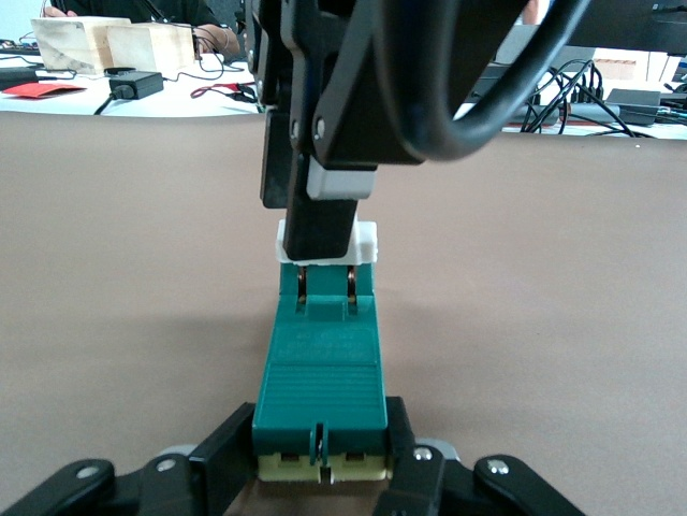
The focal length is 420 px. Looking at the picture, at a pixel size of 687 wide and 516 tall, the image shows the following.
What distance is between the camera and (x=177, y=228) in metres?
0.292

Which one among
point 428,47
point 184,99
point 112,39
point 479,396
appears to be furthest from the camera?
point 112,39

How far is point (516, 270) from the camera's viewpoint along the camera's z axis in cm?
26.3

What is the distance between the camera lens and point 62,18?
83.5cm

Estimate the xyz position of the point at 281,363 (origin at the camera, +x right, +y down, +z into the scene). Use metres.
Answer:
(-0.023, 0.035, 0.145)

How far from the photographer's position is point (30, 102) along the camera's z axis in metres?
0.620

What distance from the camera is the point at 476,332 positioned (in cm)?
21.0

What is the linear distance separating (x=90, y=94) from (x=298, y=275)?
71.3cm

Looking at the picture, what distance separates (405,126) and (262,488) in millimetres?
122

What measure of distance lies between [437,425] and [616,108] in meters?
0.743

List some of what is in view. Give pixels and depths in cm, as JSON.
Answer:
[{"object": "load switch", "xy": [321, 377], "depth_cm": 14.0}]

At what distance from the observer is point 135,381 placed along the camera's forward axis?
6.87 inches

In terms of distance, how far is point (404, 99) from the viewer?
76 mm

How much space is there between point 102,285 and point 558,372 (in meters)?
0.240

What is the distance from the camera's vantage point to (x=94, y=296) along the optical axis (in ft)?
0.730

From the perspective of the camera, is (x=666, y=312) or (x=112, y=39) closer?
(x=666, y=312)

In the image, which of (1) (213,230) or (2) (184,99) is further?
(2) (184,99)

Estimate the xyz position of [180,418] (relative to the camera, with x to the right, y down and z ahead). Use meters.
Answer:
(-0.064, 0.060, 0.160)
